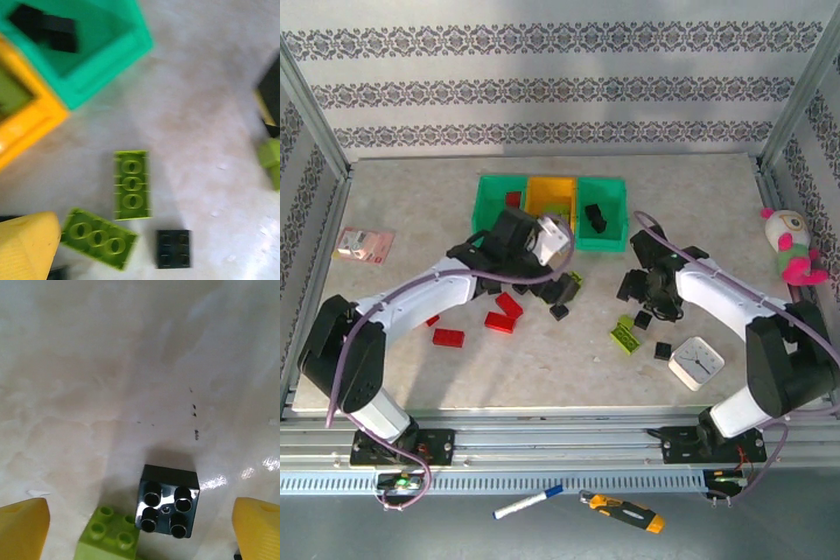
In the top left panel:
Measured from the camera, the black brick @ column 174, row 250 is 20cm away.
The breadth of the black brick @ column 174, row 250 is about 3cm.
